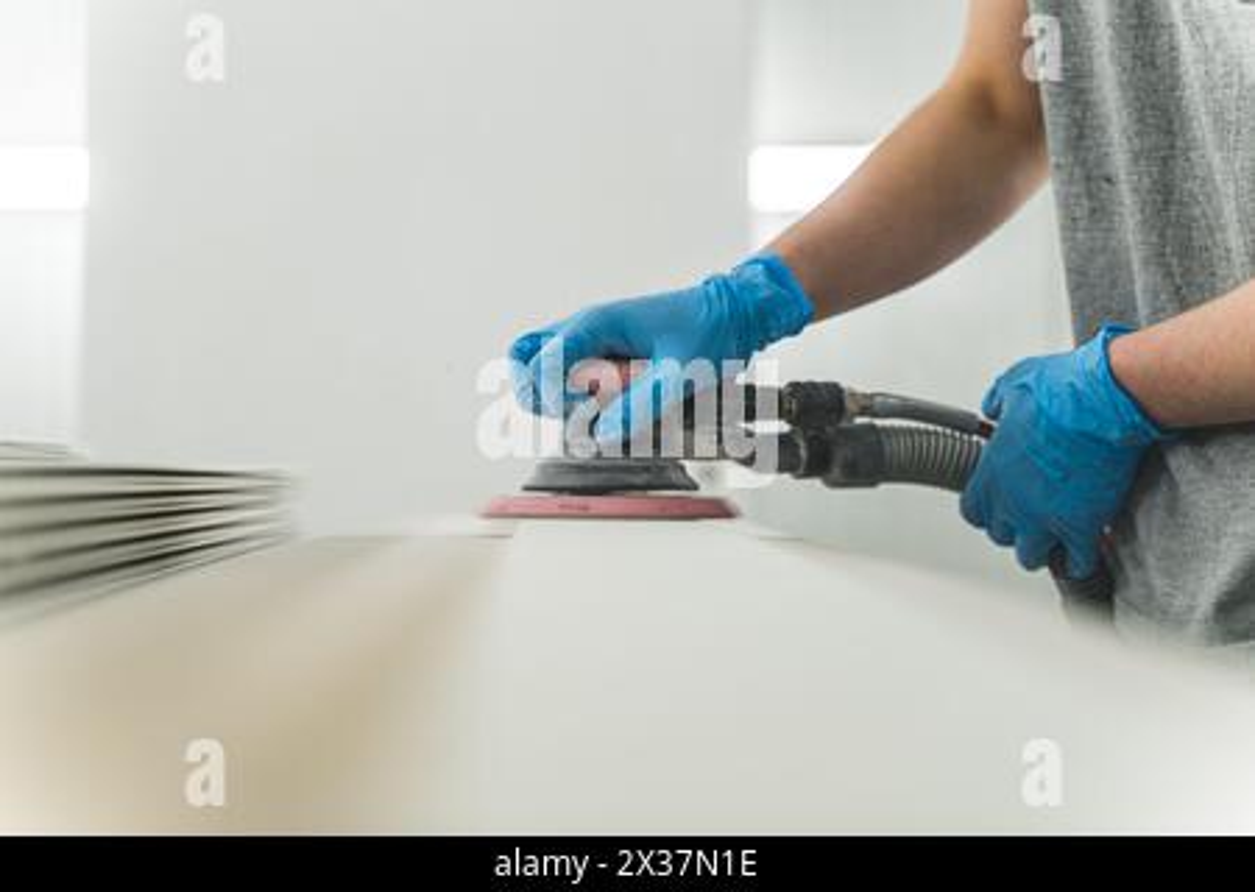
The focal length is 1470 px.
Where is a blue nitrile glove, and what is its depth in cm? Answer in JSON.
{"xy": [659, 341], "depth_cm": 84.5}
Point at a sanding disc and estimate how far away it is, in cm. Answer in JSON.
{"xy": [609, 508], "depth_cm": 88.7}
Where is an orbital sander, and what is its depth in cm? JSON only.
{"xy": [782, 450], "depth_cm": 84.2}
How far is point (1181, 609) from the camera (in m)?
0.684
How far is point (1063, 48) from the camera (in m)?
0.730
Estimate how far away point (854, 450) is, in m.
0.833
